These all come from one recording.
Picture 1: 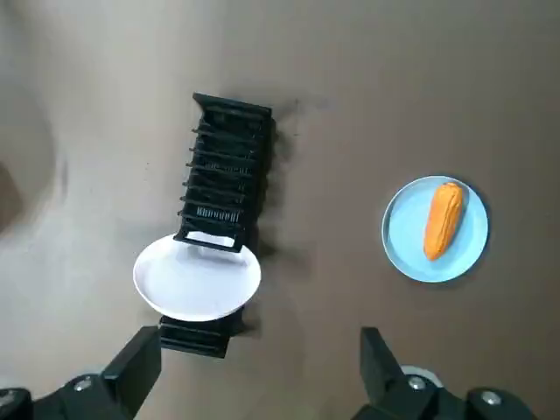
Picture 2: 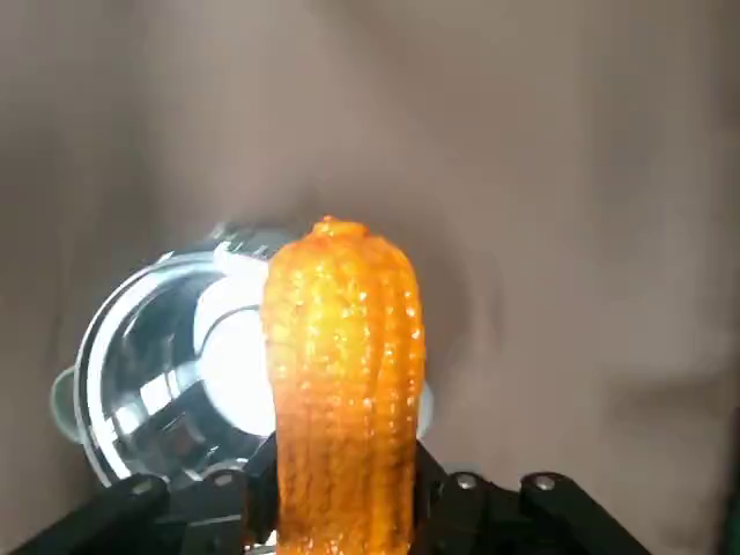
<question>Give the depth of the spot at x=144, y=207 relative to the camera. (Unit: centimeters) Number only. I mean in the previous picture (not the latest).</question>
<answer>58.8</answer>
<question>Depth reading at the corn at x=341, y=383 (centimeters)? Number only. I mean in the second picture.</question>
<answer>11.9</answer>
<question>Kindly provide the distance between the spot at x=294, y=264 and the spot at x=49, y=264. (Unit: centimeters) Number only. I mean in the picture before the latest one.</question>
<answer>43.4</answer>
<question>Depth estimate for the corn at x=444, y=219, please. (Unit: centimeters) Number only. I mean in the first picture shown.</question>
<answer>55.4</answer>
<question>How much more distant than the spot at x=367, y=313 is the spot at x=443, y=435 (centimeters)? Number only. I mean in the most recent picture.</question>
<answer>33.2</answer>
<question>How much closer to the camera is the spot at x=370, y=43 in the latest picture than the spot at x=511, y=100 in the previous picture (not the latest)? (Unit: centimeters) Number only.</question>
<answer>16.8</answer>
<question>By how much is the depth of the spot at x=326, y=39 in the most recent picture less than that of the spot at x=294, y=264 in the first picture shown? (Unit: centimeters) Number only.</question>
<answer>18.5</answer>
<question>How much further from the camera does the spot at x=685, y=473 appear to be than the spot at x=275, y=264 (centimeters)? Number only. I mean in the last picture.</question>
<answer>28.7</answer>
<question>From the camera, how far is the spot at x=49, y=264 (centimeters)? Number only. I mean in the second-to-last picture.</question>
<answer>59.5</answer>
